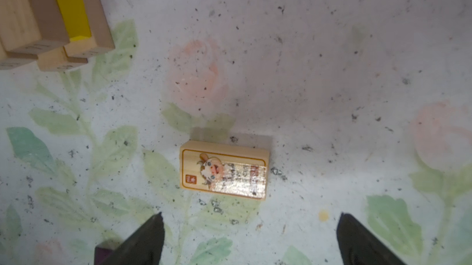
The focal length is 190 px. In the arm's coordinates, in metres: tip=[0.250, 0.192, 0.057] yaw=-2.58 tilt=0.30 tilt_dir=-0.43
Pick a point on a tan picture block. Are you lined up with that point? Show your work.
Tan picture block: at (54, 61)
Where the gripper would land: (257, 186)
Gap right in the picture ≈ -0.135 m
Gap up in the picture ≈ 0.076 m
Picture right, in the arm's axes = (cos(yaw), sin(yaw)) = (cos(-2.58), sin(-2.58)) = (-0.846, -0.533)
Picture up, in the arm's axes = (-sin(yaw), cos(yaw)) = (0.533, -0.846)
Move = gap right × picture right + gap up × picture up = -0.135 × (-0.846, -0.533) + 0.076 × (0.533, -0.846) = (0.155, 0.008) m
Target = tip + move = (0.250, 0.192) + (0.155, 0.008) = (0.405, 0.200) m
Distance to move = √(0.155² + 0.008²) = 0.155 m
Lined up (within 0.02 m)? 0.155 ≥ 0.02, so no
